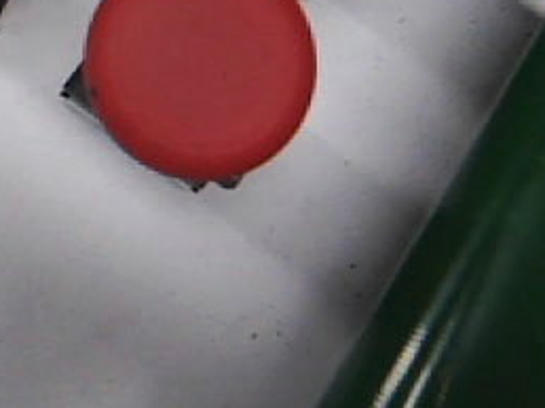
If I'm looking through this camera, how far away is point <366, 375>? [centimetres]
18.1 cm

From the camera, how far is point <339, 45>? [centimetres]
24.6 cm

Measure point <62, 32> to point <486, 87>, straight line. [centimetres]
10.3 cm

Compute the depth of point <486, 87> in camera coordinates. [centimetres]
25.3 cm

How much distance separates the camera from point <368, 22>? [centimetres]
24.8 cm

